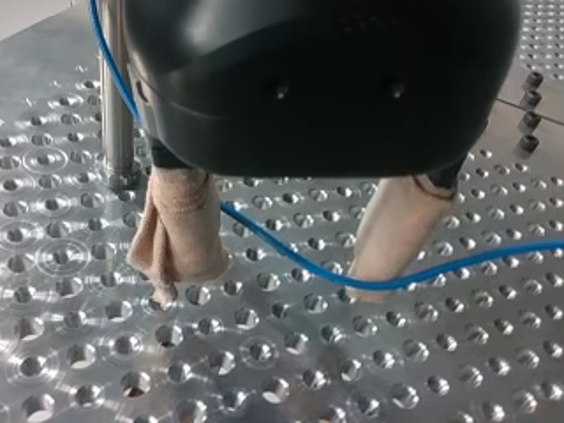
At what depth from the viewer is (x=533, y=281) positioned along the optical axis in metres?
0.238

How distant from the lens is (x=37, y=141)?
239mm

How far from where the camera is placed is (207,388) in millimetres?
170

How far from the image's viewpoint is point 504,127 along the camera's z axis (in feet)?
1.088

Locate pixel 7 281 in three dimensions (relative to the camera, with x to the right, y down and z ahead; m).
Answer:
(-0.095, 0.024, 0.183)

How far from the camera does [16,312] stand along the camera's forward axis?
17.5 centimetres

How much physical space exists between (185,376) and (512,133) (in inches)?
9.89

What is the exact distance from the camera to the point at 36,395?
0.157m

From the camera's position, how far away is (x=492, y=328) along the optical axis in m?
0.213

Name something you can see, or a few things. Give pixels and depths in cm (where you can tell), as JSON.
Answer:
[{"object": "blue cable", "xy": [304, 265]}, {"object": "metal post", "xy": [115, 106], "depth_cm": 20.4}, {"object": "desk", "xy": [14, 344], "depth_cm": 16.7}]

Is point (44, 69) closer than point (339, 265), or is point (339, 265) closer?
point (339, 265)

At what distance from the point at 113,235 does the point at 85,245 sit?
0.012 meters

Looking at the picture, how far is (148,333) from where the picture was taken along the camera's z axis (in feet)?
0.588

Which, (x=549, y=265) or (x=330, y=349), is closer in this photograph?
(x=330, y=349)

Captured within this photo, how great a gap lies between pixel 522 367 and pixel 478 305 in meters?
0.029

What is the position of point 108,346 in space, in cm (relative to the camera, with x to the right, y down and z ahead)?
(-5.7, 4.4, 17.3)

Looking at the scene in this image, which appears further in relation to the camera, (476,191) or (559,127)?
(559,127)
